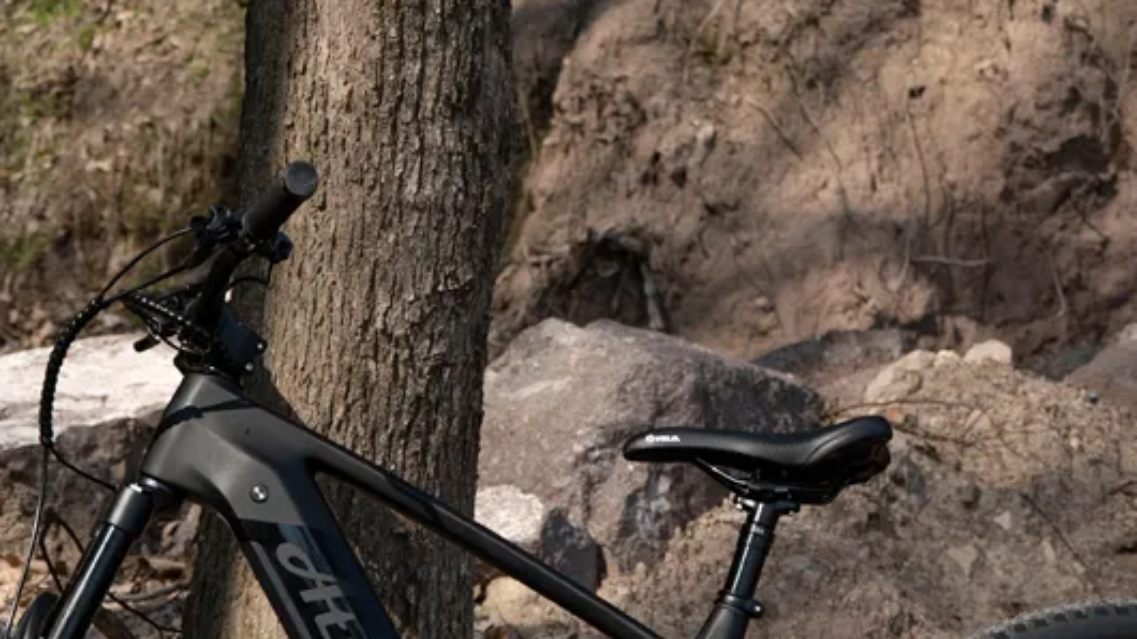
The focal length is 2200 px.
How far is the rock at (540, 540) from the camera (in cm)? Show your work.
Edges: (476, 491), (604, 569)
Physical span ≈ 33.4 cm
Apparent span = √((604 - 476)² + (569 - 491)²) = 150 px
Distance from the camera = focal length · physical span / apparent span = 2200 · 33.4 / 150 = 489.9 cm
